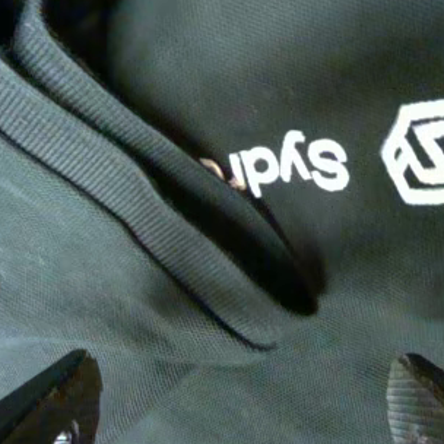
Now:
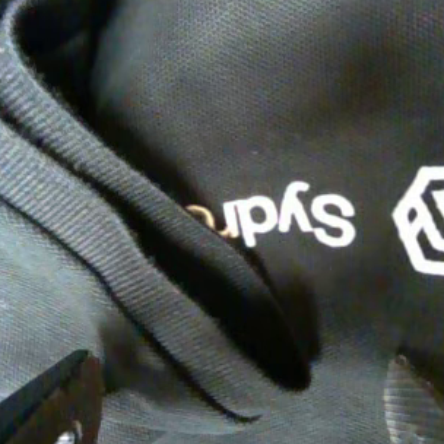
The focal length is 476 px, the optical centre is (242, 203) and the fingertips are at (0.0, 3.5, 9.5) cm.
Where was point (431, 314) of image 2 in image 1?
[421, 242]
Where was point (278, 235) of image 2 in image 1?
[281, 184]
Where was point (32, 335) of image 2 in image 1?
[69, 285]
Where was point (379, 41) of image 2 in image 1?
out of view
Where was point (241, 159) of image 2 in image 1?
[243, 115]
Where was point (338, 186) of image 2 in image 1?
[330, 133]
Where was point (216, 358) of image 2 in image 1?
[234, 291]
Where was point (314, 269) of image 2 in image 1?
[316, 211]
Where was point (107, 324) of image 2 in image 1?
[134, 269]
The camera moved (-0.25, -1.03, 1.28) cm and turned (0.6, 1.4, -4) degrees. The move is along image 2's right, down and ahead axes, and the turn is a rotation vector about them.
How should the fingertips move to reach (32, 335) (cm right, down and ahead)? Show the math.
Same point in image 1: (69, 285)
Lens distortion: small
Without the rotation = (69, 285) rotated by (-0.6, -1.4, 4) degrees = (50, 278)
Parallax in y = 278 − 335 = -57 px
Pixels from centre = 278 − 203 = 75 px
Depth = (focal length × move down − pixels from centre × move ahead) / parallax = (476 × (-1.03) − 75 × 1.28) / (-57) = (-490.28 − 96) / (-57) = -586.28 / (-57) = 10.3 cm
Right of the camera = (x − centre x) × depth / focal length = (32 − 242) × 10.3 / 476 = -4.5 cm
Down from the camera = (y − centre y) × depth / focal length = (335 − 203) × 10.3 / 476 = 2.9 cm
Offset = (right, down, depth) − fingertips = (-4.5, 2.9, 10.3) − (0.0, 3.5, 9.5) = (-4.5, -0.6, 0.8) cm
Between the fingers? maybe
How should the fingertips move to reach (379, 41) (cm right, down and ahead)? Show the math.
Same point in image 1: out of view, so can't triangulate
Depth by eye ≈ 8.3 cm
Right of the camera = (x − centre x) × depth / focal length = (379 − 242) × 8.3 / 476 = 2.4 cm
Down from the camera = (y − centre y) × depth / focal length = (41 − 203) × 8.3 / 476 = -2.8 cm
Offset = (right, down, depth) − fingertips = (2.4, -2.8, 8.3) − (0.0, 3.5, 9.5) = (2.4, -6.3, -1.2) cm
Between the fingers? no
